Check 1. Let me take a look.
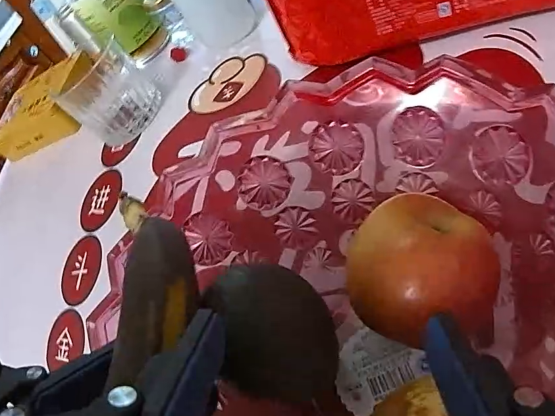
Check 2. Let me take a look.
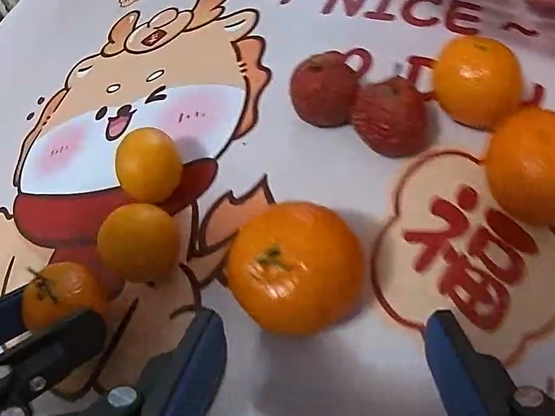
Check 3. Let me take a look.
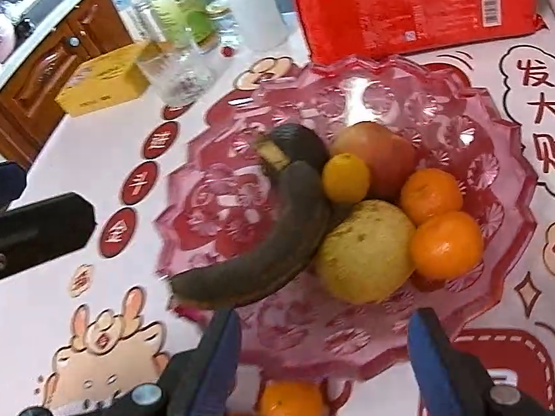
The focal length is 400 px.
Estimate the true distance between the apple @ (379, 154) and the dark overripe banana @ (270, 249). About 10.8 cm, straight-line.
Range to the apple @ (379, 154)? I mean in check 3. The depth is 29.1 cm.
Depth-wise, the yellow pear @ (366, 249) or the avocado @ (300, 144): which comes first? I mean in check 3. That's the yellow pear.
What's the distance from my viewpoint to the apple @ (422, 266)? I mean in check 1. 14.8 cm.
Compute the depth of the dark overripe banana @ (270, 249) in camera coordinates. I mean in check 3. I'd estimate 24.8 cm.
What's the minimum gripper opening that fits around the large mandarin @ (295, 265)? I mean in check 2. It's about 4.3 cm across.
